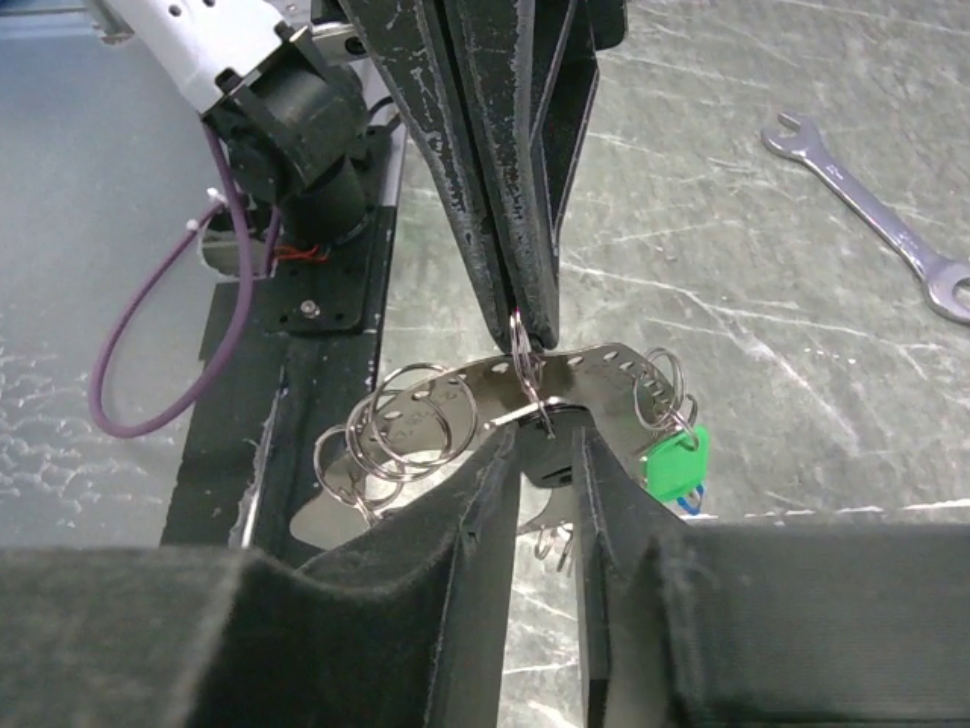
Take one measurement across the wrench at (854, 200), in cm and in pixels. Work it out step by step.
Real span: about 19.4 cm
Edge pixels: (767, 128), (957, 286)
Span in pixels = sqrt((957 - 767)^2 + (286 - 128)^2) = 247 px
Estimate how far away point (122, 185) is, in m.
0.540
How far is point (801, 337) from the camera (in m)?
0.452
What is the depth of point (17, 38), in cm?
64.1
